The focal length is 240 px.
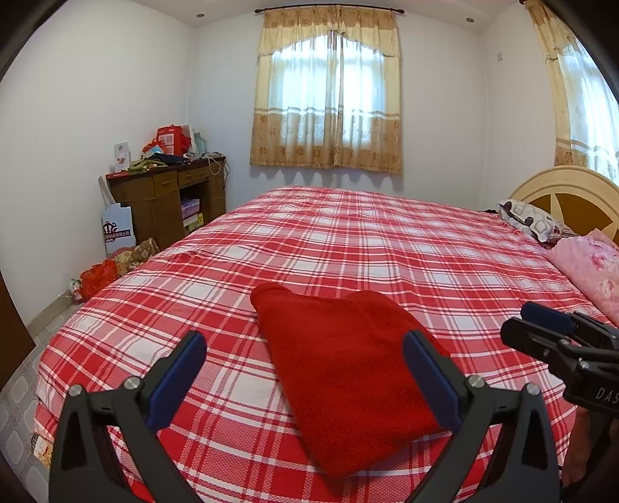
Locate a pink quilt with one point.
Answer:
(592, 267)

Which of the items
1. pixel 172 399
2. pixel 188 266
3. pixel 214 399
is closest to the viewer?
pixel 172 399

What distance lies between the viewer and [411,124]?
71.07 inches

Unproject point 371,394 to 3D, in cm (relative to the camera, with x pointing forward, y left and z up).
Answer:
(20.0, -6.8, -12.9)

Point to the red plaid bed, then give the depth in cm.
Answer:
(348,239), 67.0 cm

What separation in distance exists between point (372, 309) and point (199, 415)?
10.24 inches

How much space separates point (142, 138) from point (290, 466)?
2502mm

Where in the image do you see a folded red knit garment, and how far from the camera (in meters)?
[344,372], 0.226 meters

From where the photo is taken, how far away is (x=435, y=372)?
0.240ft

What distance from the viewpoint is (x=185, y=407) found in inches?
8.00

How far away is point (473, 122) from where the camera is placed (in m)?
1.598

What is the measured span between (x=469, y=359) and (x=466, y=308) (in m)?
0.149

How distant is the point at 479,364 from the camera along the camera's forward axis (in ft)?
0.841

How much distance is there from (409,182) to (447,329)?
211.8 cm

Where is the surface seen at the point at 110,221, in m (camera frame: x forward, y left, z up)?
(1.404, 1.535, 0.341)

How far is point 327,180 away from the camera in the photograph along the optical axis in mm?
2233

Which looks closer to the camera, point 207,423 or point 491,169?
point 207,423

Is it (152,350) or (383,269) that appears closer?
(152,350)

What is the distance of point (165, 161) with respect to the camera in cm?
147.3

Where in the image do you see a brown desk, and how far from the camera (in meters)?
[166,201], 1.541 meters

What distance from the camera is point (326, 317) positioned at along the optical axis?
1.001 ft
